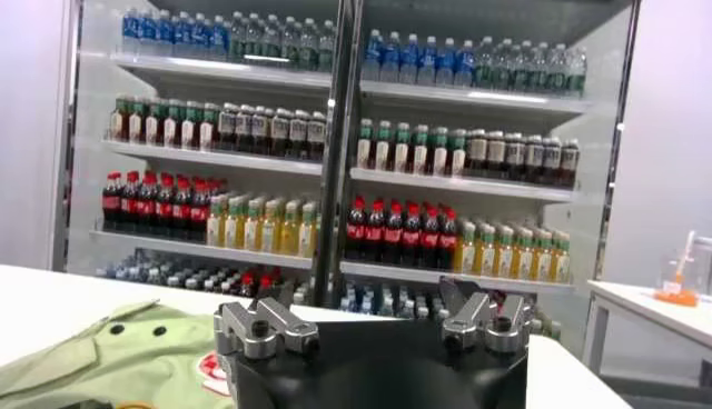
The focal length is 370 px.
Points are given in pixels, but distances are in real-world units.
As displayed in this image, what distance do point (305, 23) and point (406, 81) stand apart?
45.9 cm

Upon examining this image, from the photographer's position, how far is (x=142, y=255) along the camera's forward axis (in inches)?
66.59

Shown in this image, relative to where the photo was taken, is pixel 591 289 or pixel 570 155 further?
pixel 570 155

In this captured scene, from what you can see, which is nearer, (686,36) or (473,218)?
(473,218)

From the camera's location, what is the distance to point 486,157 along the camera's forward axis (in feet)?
4.667

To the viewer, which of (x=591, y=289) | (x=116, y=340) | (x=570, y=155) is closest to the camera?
(x=116, y=340)

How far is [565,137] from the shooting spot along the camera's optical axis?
5.039 ft

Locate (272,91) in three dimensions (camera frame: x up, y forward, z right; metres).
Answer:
(0.521, 1.635, -0.392)

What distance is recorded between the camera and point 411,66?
1.451 meters

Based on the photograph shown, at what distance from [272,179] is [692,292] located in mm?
1564

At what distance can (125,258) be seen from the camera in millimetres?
1645

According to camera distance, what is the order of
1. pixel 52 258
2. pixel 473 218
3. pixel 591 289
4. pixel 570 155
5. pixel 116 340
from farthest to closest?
1. pixel 52 258
2. pixel 473 218
3. pixel 570 155
4. pixel 591 289
5. pixel 116 340

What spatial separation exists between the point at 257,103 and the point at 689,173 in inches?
88.10

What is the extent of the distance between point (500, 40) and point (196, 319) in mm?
1541

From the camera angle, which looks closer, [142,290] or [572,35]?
[142,290]

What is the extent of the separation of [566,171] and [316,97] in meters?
1.067

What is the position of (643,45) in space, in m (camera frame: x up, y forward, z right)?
(0.853, 1.903, 1.474)

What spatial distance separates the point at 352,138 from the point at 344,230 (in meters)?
0.348

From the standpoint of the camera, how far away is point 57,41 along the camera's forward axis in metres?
2.021

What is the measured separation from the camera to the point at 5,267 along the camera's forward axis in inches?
27.78

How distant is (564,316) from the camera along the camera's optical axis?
1.431 metres

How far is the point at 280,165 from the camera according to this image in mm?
1403

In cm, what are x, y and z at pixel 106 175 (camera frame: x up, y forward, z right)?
(14.0, 151.0, -104.8)
